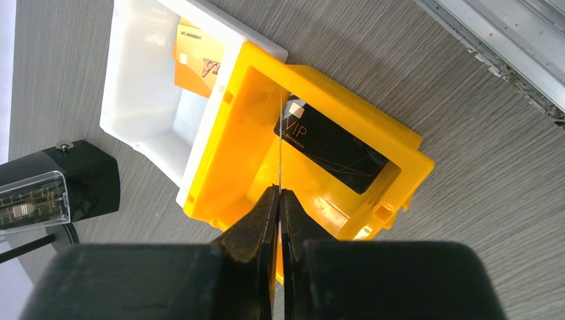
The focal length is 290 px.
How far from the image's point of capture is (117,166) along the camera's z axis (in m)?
0.422

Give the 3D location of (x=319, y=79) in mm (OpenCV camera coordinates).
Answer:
(25, -54, 194)

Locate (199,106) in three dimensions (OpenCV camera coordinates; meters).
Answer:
(-0.085, -0.055, 0.297)

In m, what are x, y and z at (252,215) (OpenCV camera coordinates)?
(-0.011, 0.020, 0.102)

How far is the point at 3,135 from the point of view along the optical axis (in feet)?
2.080

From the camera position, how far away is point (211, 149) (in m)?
0.195

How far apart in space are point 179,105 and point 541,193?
310 mm

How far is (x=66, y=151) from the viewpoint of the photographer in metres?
0.417

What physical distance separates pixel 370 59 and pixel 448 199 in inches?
4.47

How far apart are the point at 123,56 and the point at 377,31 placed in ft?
0.644

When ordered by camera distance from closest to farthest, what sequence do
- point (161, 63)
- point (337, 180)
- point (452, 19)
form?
point (452, 19)
point (337, 180)
point (161, 63)

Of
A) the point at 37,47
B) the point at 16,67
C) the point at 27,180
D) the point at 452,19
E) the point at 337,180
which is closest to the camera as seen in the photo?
the point at 452,19

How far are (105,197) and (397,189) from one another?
42.7 centimetres

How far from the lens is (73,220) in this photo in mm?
400

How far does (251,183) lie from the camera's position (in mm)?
279

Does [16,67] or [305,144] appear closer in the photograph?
[305,144]

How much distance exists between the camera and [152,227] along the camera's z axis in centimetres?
41.3

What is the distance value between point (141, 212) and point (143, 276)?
437 millimetres

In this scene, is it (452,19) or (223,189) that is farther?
(223,189)

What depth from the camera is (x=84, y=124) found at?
44.2cm

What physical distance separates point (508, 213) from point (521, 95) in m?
0.075

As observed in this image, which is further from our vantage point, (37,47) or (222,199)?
(37,47)

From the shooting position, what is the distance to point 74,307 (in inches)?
1.17
